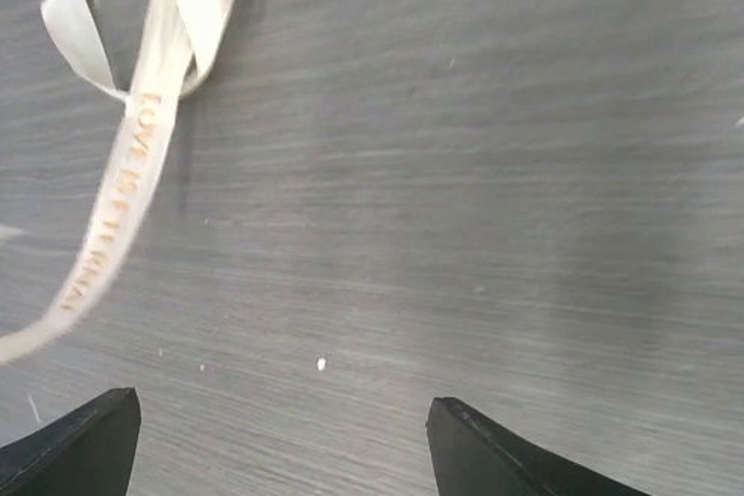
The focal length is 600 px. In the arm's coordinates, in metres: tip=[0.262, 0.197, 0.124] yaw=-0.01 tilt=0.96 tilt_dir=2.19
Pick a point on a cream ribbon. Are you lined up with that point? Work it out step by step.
Cream ribbon: at (189, 11)
Going straight down, the gripper lands at: (458, 355)
Error right in the picture ≈ -0.136 m
Error up in the picture ≈ 0.152 m
Picture right, in the arm's axes = (cos(yaw), sin(yaw)) = (cos(-0.01), sin(-0.01)) = (1.000, -0.010)
Picture up, in the arm's axes = (-sin(yaw), cos(yaw)) = (0.010, 1.000)
Move = error right × picture right + error up × picture up = -0.136 × (1.000, -0.010) + 0.152 × (0.010, 1.000) = (-0.134, 0.153) m
Target = tip + move = (0.262, 0.197) + (-0.134, 0.153) = (0.128, 0.350) m
Length of the move = √((-0.134)² + 0.153²) = 0.203 m
Lined up (within 0.02 m)? 0.203 ≥ 0.02, so no
